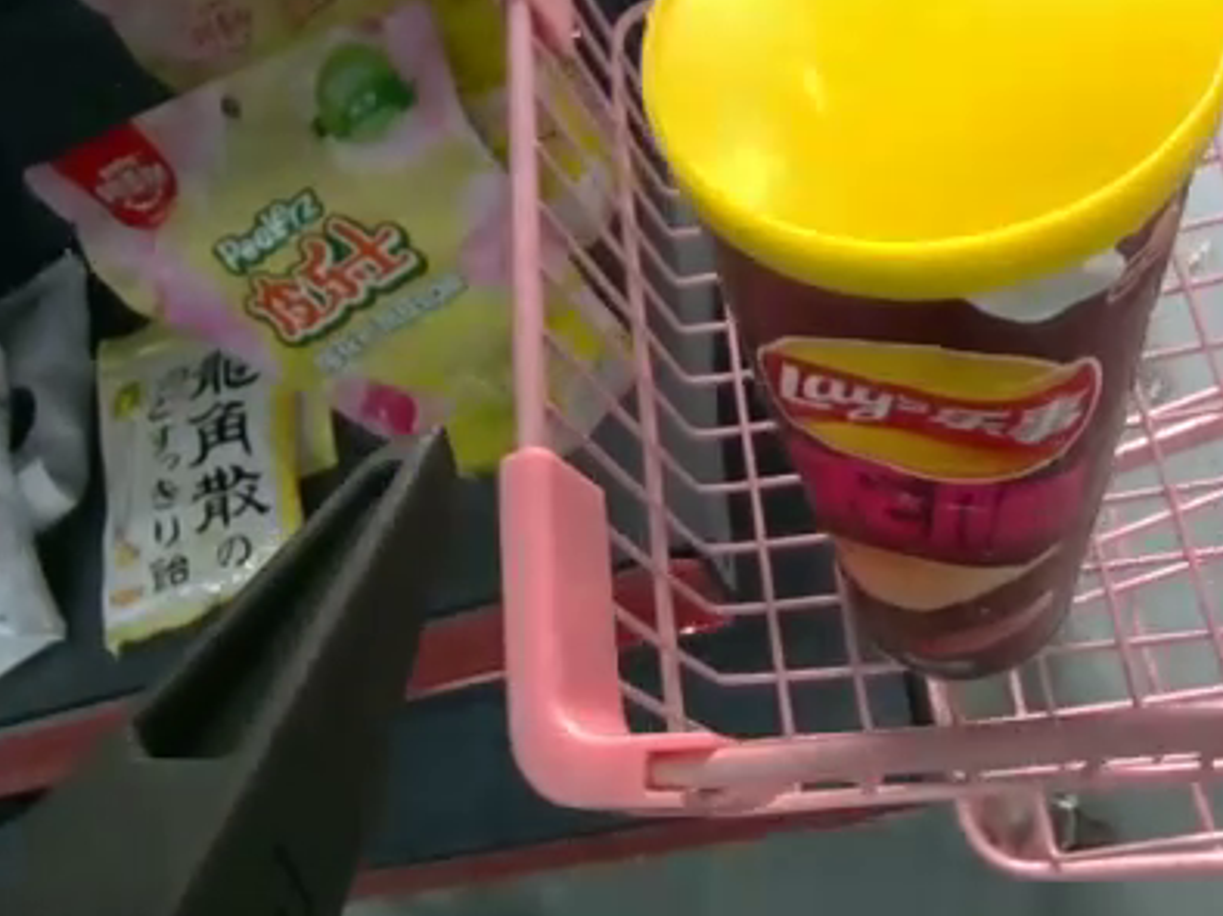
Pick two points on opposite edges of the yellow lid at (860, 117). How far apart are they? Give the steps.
Real size: about 6.1 cm
Edges: (653, 117), (1218, 117)
Size in the image = 1218 - 653 = 565 px
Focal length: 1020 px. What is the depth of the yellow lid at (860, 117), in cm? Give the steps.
Distance = focal length * real size / size in the image = 1020 * 6.1 / 565 = 11.0 cm
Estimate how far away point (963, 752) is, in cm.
18.4
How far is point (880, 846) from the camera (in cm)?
87.4
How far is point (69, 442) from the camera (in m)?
0.600
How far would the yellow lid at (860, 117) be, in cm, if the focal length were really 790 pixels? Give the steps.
Distance = focal length * real size / size in the image = 790 * 6.1 / 565 = 8.5 cm
